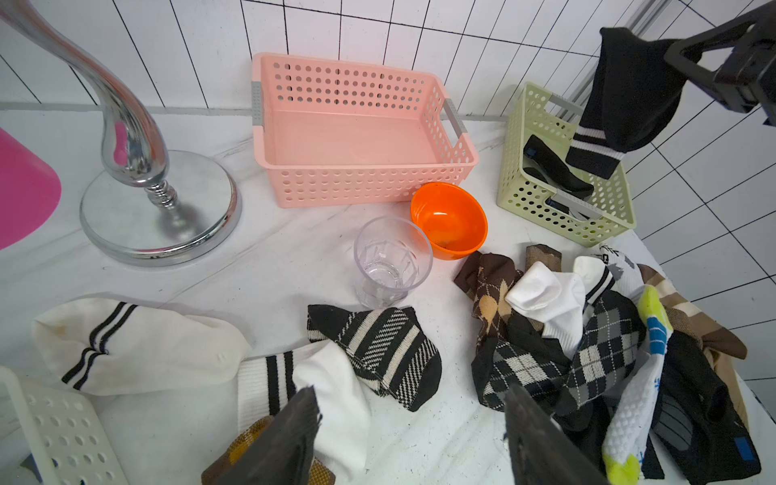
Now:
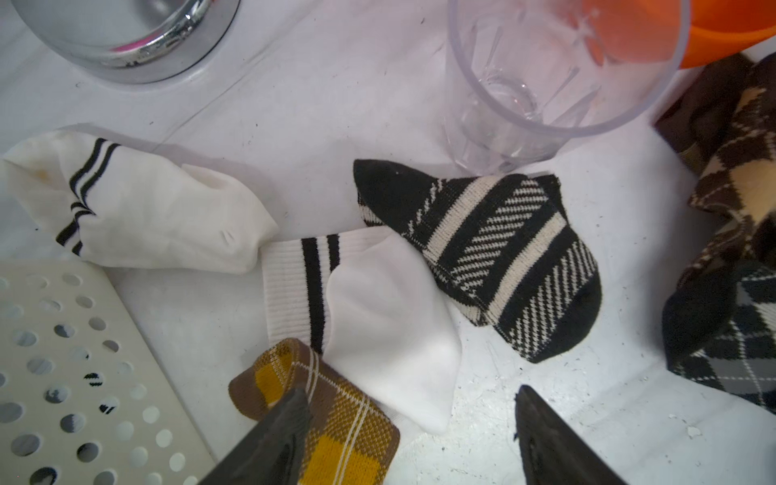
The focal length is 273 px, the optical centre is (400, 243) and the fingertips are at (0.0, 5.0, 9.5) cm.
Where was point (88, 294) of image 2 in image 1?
[84, 417]
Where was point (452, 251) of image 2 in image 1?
[361, 349]
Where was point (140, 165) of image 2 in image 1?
[155, 317]
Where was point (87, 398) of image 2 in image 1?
out of view
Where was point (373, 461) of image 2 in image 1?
out of view
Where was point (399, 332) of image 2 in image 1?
[332, 406]
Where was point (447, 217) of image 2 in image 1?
[358, 331]
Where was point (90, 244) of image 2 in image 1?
[97, 377]
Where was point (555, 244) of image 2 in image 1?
[415, 341]
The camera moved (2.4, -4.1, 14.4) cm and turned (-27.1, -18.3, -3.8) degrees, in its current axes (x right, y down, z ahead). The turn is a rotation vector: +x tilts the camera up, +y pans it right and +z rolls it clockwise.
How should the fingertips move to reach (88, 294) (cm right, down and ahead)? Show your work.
In image 1: (84, 417)
Lens distortion: small
Corrected for the turn = (84, 417) rotated by (27.1, 18.3, 3.8) degrees = (256, 238)
Parallax in x = 256 - 88 = 168 px
Pixels from centre = 256 - 400 = -144 px
Depth = (focal length × move right - pixels from centre × move ahead) / parallax = (273 × 2.4 - (-144) × 14.4) / 168 = (655.2 - (-2073.6)) / 168 = 2728.8 / 168 = 16.2 cm
Right of the camera ≈ -18.6 cm
Down from the camera ≈ 2.9 cm
From the fingertips = (right, down, depth) - fingertips = (-18.6, 2.9, 16.2) - (0.0, 5.0, 9.5) = (-18.6, -2.1, 6.7) cm
Between the fingers? no
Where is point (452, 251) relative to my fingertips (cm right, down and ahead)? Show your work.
In image 1: (361, 349)
Lens distortion: small, but non-square pixels can throw off triangulation
Estimated depth ≈ 14.4 cm
Right of the camera = (x - centre x) × depth / focal length = (452 - 400) × 14.4 / 273 = 2.7 cm
Down from the camera = (y - centre y) × depth / focal length = (251 - 243) × 14.4 / 273 = 0.4 cm
From the fingertips = (right, down, depth) - fingertips = (2.7, 0.4, 14.4) - (0.0, 5.0, 9.5) = (2.7, -4.6, 4.9) cm
Between the fingers? no
